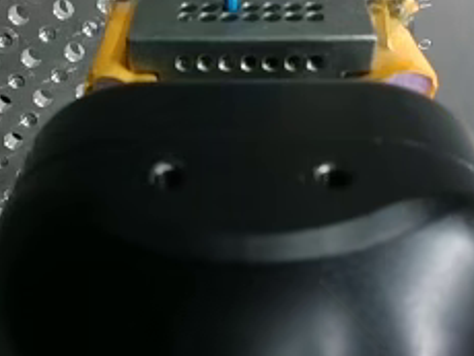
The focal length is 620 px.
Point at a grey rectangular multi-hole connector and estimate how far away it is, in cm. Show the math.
Position in the image: (297, 33)
Opposite edges: (130, 31), (371, 28)
Size in the image = √((371 − 130)² + (31 − 28)²) = 241 px
True size ≈ 5.0 cm
Depth = focal length × true size ÷ size in the image = 620 × 5.0 ÷ 241 = 12.9 cm
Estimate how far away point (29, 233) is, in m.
0.073
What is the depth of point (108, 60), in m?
0.129
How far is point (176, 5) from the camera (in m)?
0.135
